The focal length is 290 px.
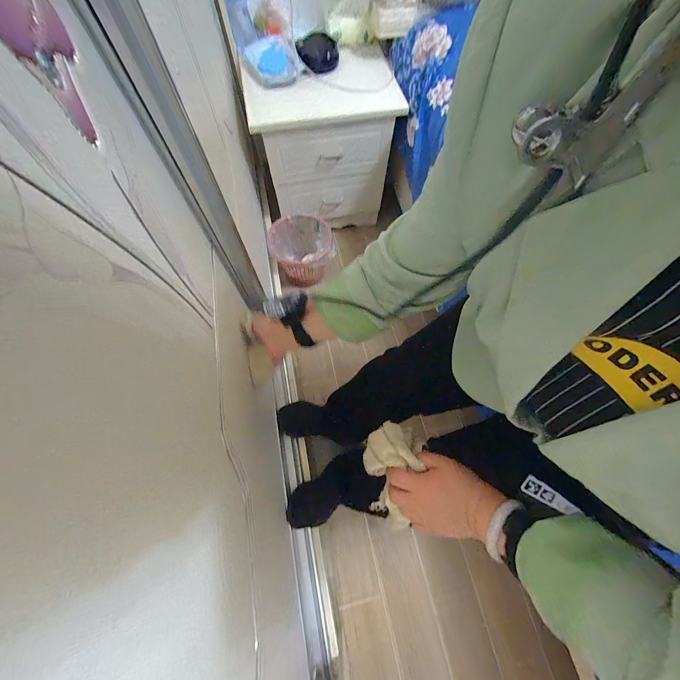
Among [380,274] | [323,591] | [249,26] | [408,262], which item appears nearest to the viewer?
[408,262]

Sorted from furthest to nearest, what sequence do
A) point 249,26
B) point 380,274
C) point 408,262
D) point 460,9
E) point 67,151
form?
1. point 249,26
2. point 460,9
3. point 380,274
4. point 408,262
5. point 67,151

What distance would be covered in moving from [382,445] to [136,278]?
1.173 feet

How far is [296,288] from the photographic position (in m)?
1.11

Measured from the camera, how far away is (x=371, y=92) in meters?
0.90

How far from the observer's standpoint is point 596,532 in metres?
0.28

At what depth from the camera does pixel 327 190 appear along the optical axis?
1.04m

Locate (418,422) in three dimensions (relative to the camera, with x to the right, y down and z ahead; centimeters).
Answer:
(15.2, 16.0, 55.5)

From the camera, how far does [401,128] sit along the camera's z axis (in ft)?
2.86

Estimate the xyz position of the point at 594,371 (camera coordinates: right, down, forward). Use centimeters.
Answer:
(17.7, 2.2, 19.9)

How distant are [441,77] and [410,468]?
0.97 meters

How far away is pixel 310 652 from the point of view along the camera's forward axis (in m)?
0.61

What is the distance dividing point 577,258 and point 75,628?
2.460ft

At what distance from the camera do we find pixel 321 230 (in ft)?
3.46

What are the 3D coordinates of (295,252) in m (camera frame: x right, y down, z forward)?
(-0.178, -0.347, 1.144)

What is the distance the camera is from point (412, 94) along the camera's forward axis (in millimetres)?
810

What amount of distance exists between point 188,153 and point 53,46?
0.497 ft

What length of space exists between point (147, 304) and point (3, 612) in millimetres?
504

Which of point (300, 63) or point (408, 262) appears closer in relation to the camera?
point (408, 262)

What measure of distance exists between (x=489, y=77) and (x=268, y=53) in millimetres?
1092

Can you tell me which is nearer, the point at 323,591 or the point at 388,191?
the point at 323,591

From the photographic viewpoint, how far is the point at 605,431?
0.18 m

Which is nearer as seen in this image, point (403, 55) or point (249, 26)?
point (403, 55)
